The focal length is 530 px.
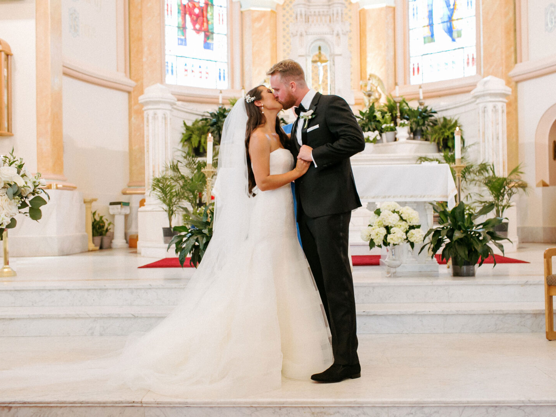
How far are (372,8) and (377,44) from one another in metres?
0.76

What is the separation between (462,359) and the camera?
10.4 feet

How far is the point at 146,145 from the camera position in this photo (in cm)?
798

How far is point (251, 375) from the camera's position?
267 centimetres

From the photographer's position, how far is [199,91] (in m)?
10.9

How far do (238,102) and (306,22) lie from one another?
7.22m

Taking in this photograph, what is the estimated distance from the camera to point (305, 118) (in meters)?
2.89

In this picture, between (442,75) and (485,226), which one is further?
(442,75)

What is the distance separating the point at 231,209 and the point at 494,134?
611 centimetres

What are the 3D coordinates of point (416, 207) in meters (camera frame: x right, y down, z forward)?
(1.44, -0.01, 5.43)

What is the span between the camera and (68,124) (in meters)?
9.07

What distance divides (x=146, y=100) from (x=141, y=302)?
4341 mm

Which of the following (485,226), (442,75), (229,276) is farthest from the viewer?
(442,75)

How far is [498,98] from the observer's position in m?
7.91

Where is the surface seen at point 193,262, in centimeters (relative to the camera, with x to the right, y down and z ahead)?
(-74, 47, 462)

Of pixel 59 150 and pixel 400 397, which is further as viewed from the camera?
pixel 59 150

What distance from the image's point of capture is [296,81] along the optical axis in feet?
9.32

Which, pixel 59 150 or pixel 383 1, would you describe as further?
pixel 383 1

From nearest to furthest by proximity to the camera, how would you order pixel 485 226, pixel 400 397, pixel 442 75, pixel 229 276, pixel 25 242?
pixel 400 397 → pixel 229 276 → pixel 485 226 → pixel 25 242 → pixel 442 75

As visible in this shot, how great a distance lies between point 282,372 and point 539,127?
826cm

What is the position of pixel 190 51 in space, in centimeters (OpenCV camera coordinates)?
(-184, -333, 1115)

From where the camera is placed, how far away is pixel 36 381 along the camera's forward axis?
9.42ft

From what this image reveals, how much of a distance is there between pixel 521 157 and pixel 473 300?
6165mm
